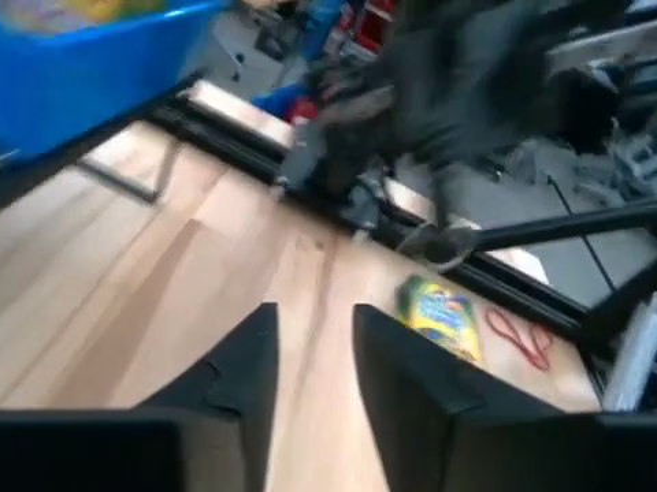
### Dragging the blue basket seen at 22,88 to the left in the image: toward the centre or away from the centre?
away from the centre

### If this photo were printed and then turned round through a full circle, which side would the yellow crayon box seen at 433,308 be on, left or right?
right

